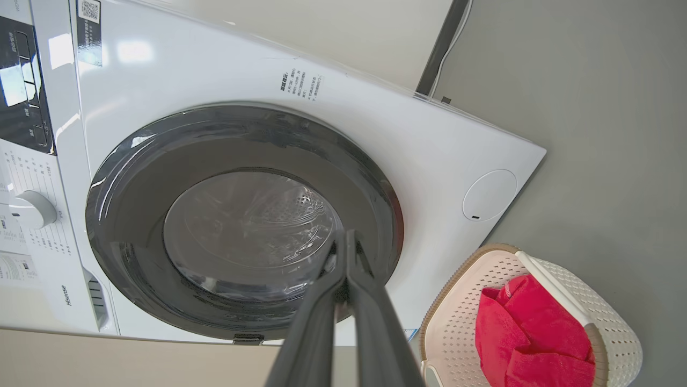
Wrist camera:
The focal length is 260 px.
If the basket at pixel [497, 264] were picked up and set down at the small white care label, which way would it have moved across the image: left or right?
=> Left.
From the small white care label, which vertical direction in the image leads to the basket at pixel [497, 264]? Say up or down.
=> Down.
